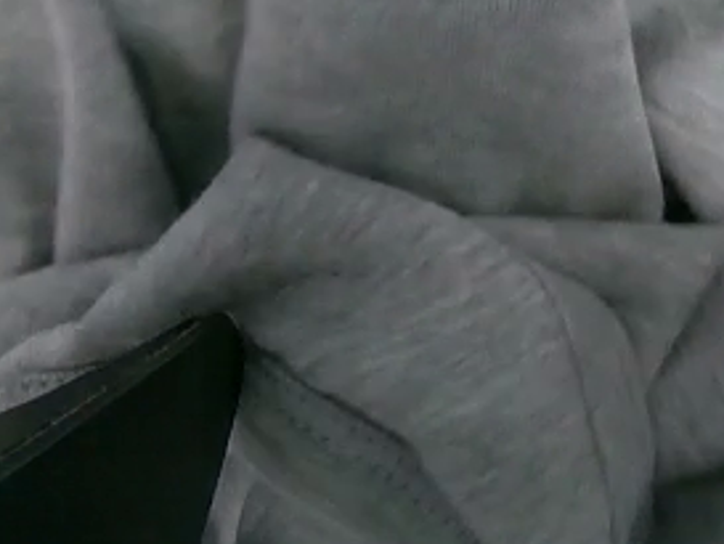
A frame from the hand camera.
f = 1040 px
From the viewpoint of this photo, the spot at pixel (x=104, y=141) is 14.5cm away.
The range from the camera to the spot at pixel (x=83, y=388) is 12.0cm.
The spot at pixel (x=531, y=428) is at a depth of 13.4cm.
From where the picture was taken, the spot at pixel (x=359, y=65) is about 12.6cm away.
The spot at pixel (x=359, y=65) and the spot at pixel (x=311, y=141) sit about 1.4cm from each other.
